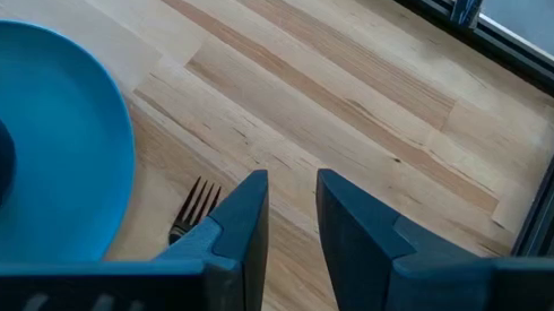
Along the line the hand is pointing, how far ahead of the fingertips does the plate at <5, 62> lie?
24.4cm

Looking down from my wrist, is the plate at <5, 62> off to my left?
yes

